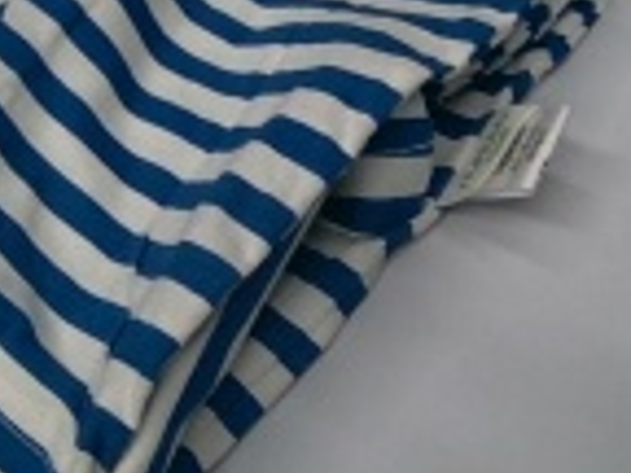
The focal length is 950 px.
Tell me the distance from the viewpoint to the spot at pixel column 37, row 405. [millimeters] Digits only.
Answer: 190
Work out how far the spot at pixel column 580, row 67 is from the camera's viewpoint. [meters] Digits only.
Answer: 0.252
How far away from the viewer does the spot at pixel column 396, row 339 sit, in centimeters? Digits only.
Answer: 21.0
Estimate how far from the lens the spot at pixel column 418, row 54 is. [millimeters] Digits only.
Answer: 218
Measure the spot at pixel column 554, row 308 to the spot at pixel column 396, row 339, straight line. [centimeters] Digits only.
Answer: 3.5
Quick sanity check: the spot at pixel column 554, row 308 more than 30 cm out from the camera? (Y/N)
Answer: N
